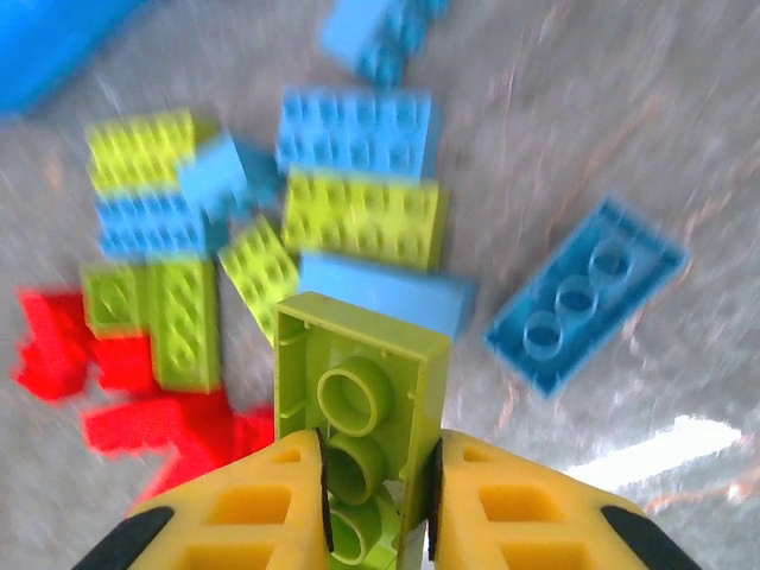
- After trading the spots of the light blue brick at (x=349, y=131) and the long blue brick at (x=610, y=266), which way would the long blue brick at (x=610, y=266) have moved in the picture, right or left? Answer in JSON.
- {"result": "left"}
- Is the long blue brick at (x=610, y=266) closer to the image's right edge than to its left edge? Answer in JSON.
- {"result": "yes"}
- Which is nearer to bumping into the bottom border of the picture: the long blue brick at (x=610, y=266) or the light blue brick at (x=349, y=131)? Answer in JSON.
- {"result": "the long blue brick"}
